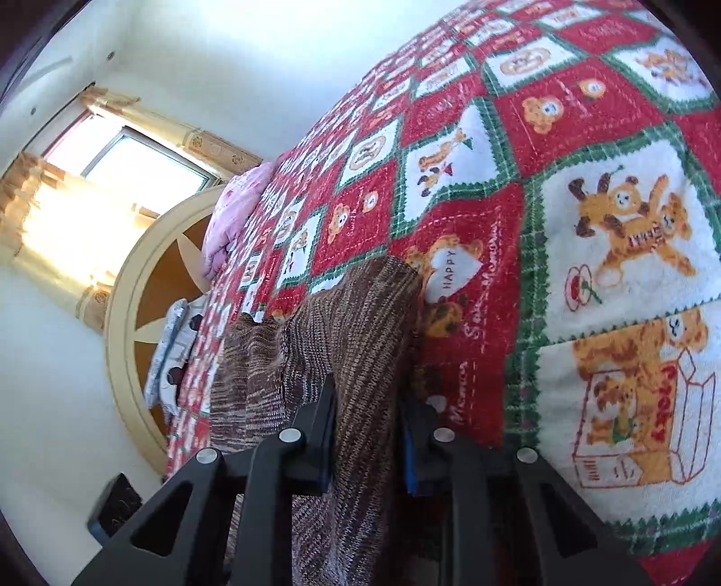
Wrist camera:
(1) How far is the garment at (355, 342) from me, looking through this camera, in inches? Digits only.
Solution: 3.7
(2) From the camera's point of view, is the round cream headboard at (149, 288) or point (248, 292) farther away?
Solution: round cream headboard at (149, 288)
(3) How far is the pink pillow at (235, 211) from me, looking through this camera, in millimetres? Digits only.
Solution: 1120
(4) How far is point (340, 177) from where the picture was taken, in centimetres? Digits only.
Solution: 27.8
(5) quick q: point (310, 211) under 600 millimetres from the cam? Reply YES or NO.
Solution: YES
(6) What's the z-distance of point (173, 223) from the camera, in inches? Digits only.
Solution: 49.9
